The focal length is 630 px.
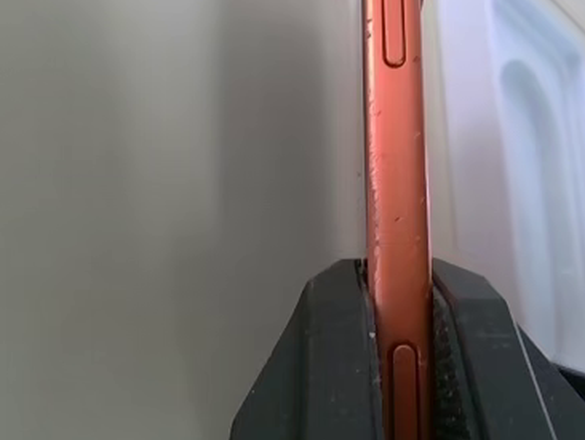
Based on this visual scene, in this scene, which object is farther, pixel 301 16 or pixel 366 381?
pixel 301 16

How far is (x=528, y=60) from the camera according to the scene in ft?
0.862

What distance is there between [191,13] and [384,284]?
0.097 metres

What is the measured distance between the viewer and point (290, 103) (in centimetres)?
16.3

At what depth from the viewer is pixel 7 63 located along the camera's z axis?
11.6 centimetres

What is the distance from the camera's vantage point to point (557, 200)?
25.8cm

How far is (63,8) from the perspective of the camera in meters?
0.126

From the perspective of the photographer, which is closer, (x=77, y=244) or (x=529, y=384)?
(x=529, y=384)

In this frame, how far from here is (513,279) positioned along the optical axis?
20.3 cm

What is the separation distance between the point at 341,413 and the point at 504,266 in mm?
156

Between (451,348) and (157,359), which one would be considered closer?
(451,348)

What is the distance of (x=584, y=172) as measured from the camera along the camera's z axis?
0.926ft

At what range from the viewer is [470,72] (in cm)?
21.5

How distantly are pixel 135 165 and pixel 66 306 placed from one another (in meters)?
0.032

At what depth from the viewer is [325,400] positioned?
0.062 metres

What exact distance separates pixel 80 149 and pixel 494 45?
15.1cm

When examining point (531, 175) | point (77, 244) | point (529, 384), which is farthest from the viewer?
point (531, 175)

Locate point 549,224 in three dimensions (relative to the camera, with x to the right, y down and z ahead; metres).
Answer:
(0.103, 0.002, 0.248)

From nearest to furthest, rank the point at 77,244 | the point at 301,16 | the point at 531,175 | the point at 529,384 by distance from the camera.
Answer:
1. the point at 529,384
2. the point at 77,244
3. the point at 301,16
4. the point at 531,175

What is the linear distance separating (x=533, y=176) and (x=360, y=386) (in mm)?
207

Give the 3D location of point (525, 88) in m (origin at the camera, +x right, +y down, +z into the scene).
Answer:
(0.097, -0.055, 0.257)

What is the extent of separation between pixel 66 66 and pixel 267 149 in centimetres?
5.0

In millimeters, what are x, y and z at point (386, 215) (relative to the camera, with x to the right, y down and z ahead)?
(12, -1, 79)
